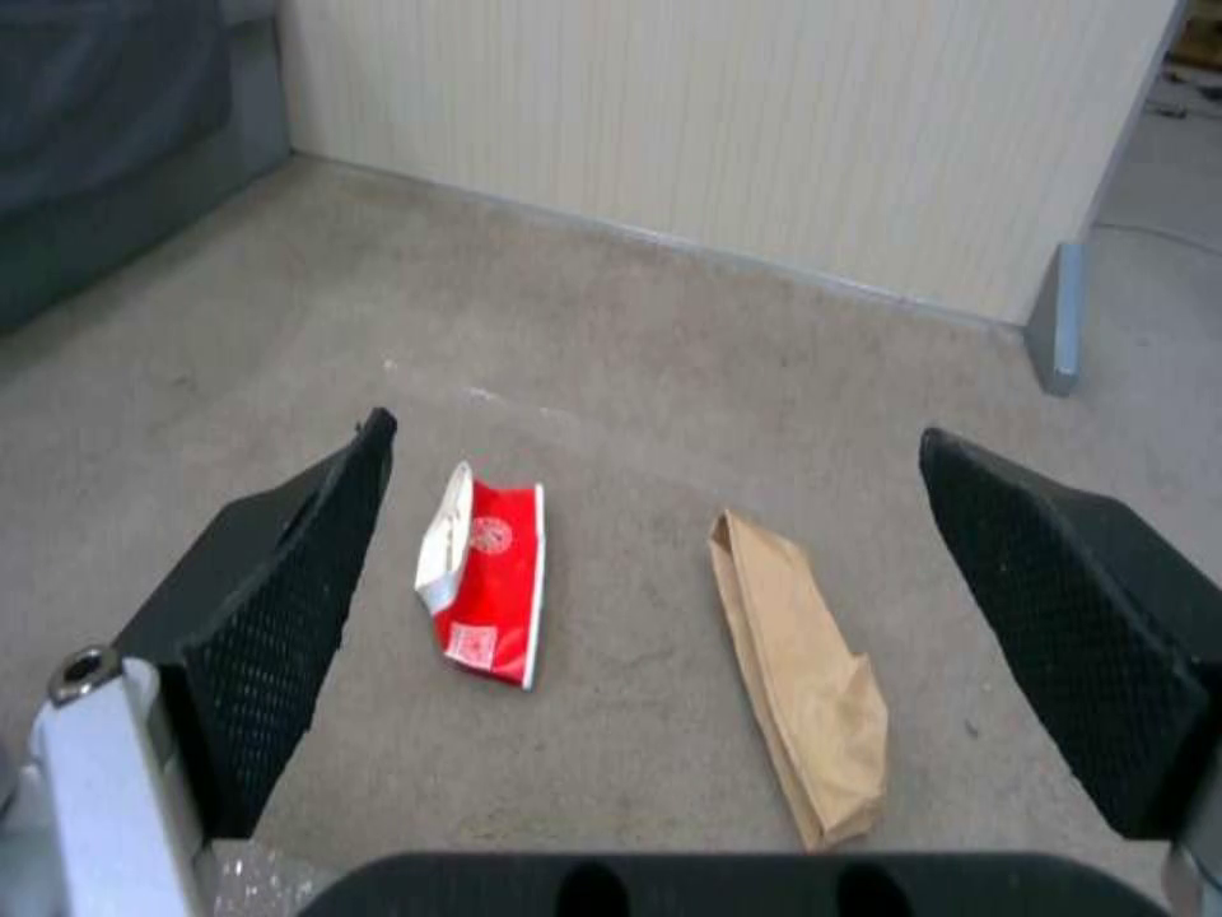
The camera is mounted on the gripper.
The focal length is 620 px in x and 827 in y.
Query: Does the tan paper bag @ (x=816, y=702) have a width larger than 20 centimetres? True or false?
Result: False.
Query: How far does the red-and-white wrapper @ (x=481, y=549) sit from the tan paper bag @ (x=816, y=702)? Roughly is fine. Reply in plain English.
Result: roughly 28 centimetres
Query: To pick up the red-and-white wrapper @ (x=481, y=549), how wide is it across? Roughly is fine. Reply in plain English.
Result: Probably around 10 centimetres.
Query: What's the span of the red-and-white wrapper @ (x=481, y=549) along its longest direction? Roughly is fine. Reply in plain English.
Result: I'd say 15 centimetres.
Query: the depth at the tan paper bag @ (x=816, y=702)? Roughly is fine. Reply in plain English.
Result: 44 centimetres or so.
